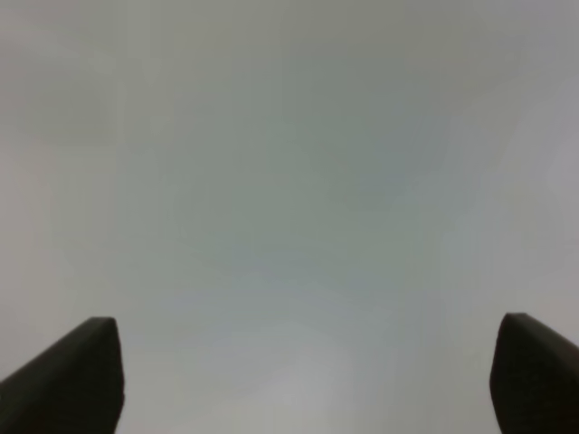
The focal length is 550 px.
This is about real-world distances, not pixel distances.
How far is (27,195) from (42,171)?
12 millimetres

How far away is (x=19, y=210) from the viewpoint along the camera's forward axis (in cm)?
23.4

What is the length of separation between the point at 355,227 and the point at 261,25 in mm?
100

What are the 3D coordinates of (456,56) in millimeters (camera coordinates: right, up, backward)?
(73, 74, -250)

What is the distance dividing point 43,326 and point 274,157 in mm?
129

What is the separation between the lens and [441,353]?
0.289 meters

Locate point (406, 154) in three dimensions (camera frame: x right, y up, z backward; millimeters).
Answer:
(52, 31, -257)

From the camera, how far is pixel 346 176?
0.837ft

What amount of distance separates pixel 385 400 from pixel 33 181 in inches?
7.94

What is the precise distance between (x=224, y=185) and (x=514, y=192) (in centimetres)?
14.2

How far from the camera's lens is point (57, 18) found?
0.218 meters

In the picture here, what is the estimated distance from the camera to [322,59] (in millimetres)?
240

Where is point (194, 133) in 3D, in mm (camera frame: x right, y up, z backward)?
(-43, 38, -239)

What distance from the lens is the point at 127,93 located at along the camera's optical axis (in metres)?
0.230

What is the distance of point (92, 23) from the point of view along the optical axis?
221 mm

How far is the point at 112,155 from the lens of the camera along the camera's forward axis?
0.235 metres

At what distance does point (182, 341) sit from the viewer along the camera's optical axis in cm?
26.3

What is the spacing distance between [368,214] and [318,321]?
59 mm
